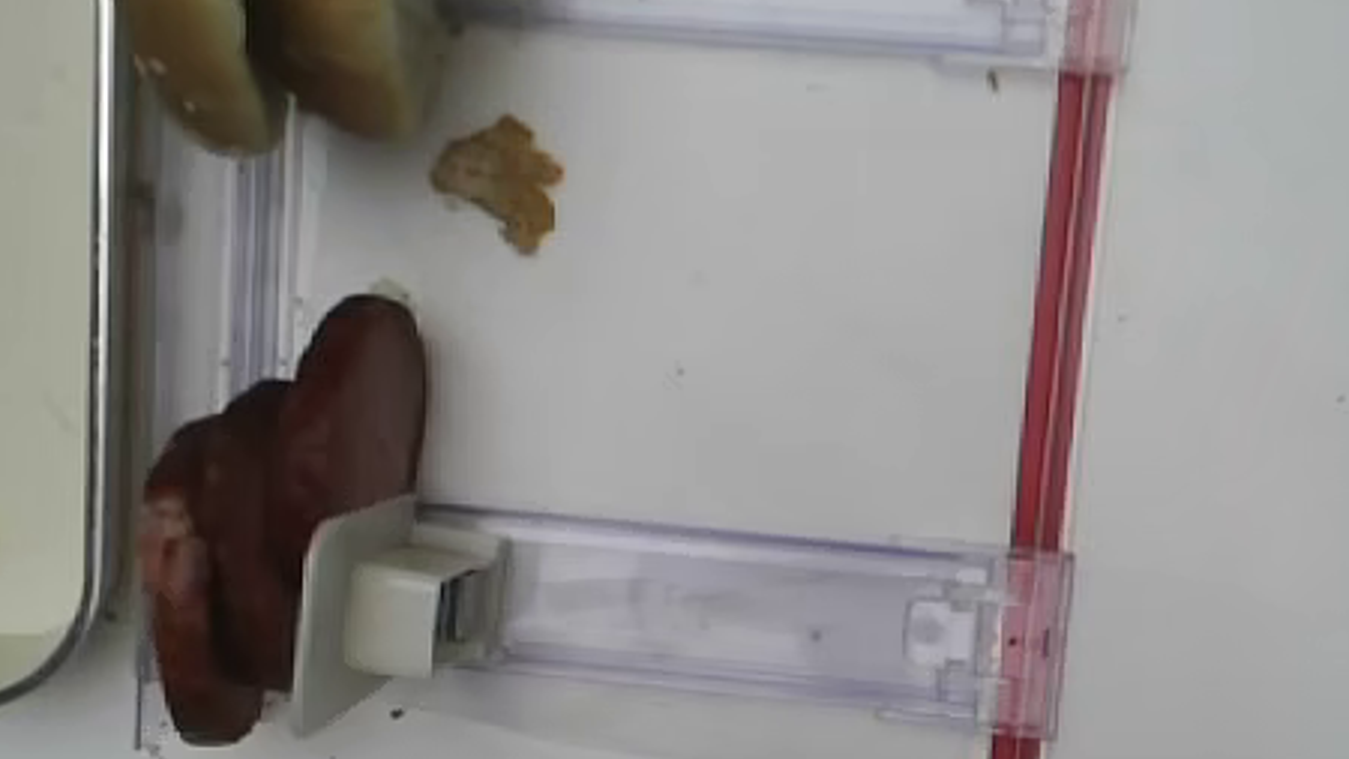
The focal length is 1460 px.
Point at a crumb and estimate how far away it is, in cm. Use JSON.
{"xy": [496, 169], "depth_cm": 29.5}
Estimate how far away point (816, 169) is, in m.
0.29
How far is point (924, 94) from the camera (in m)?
0.29
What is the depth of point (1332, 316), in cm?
28.9
